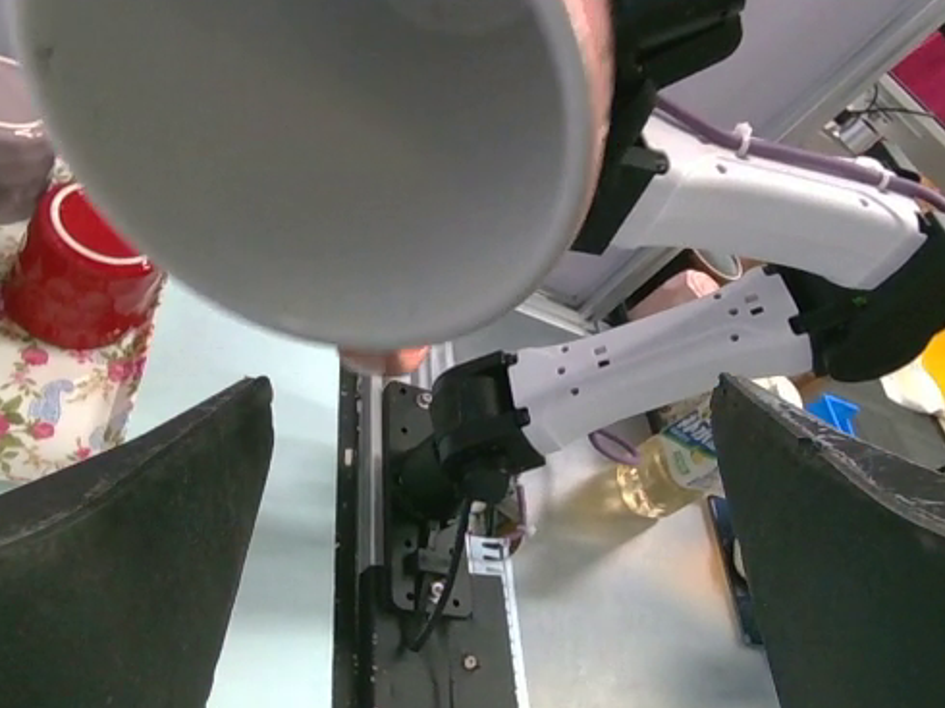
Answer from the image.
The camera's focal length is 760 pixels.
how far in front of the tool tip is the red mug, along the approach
approx. 22.8 cm
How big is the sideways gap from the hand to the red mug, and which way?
26.4 cm left
